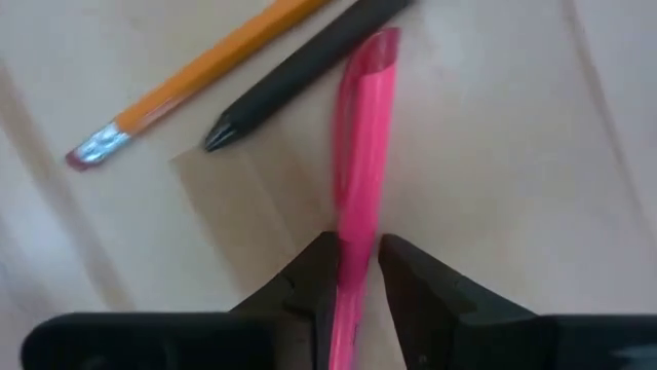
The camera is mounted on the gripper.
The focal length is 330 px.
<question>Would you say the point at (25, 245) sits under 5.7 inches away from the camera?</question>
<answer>yep</answer>
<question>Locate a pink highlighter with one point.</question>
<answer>(365, 134)</answer>
